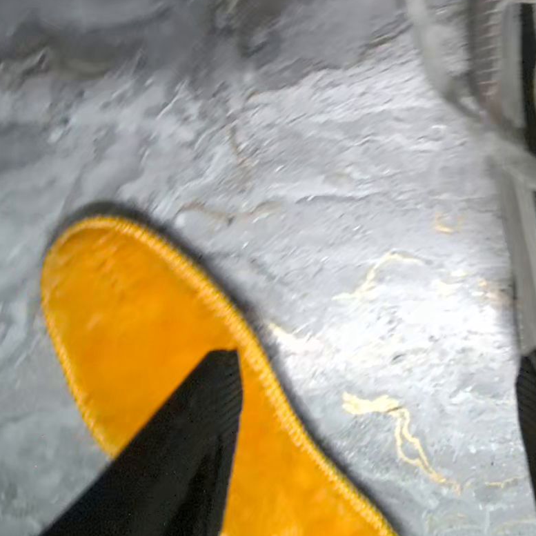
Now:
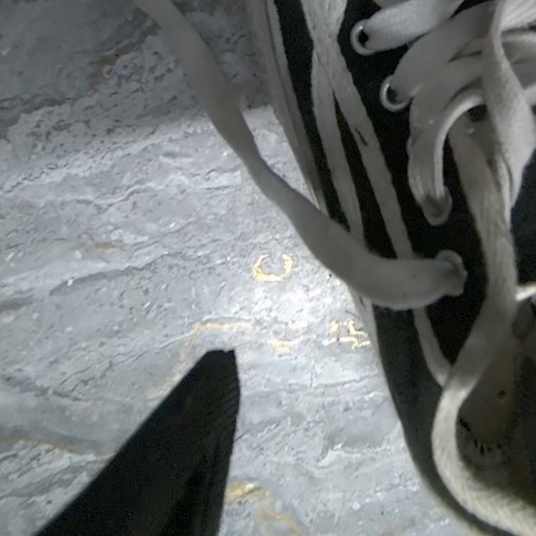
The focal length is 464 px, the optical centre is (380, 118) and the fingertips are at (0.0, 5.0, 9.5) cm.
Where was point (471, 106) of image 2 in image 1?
out of view
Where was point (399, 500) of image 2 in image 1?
[507, 455]
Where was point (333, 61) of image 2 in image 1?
out of view
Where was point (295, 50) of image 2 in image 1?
[527, 52]
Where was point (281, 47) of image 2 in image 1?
[517, 49]
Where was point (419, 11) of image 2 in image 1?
out of view
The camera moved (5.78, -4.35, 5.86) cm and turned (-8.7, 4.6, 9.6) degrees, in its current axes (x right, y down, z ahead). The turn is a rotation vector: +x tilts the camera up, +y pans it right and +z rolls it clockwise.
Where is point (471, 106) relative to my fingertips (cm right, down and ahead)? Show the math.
Match in image 1: out of view, so can't triangulate
Depth by eye ~ 11.9 cm
Right of the camera = (x - centre x) * depth / focal length = (471 - 380) * 11.9 / 464 = 2.3 cm
Down from the camera = (y - centre y) * depth / focal length = (106 - 118) * 11.9 / 464 = -0.3 cm
Offset = (right, down, depth) - fingertips = (2.3, -0.3, 11.9) - (0.0, 5.0, 9.5) = (2.3, -5.3, 2.4) cm
Between the fingers? no
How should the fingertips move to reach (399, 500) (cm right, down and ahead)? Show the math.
Match in image 1: (507, 455)
Lens distortion: small
Corrected for the turn = (507, 455) rotated by (8.7, -4.6, -9.6) degrees = (502, 333)
Shift in y = 333 - 500 = -167 px
Pixels from centre = 333 - 118 = 215 px
Depth = (focal length * move down - pixels from centre * move ahead) / shift = (464 * (-4.35) - 215 * 5.86) / (-167) = (-2018.4 - 1259.9) / (-167) = -3278.3 / (-167) = 19.6 cm
Right of the camera ~ 0.8 cm
Down from the camera ~ 15.1 cm
Offset = (right, down, depth) - fingertips = (0.8, 15.1, 19.6) - (0.0, 5.0, 9.5) = (0.8, 10.1, 10.1) cm
Between the fingers? no
